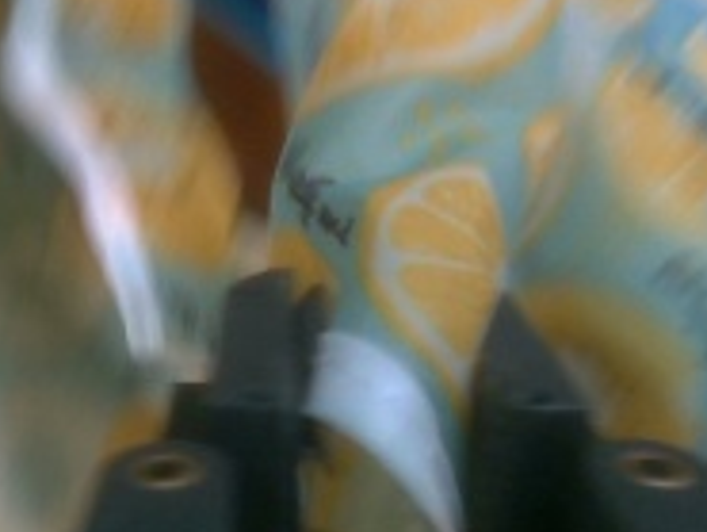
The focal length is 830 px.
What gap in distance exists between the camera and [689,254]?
0.21 metres

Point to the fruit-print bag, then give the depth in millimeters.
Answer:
(655,181), 221 millimeters

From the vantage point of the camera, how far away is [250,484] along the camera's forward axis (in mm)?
71

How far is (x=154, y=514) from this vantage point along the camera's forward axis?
0.06 m

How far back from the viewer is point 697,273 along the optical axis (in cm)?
20.8

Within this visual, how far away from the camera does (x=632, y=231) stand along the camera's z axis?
0.21 meters

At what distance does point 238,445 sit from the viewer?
0.233ft

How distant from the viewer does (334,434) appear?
84mm
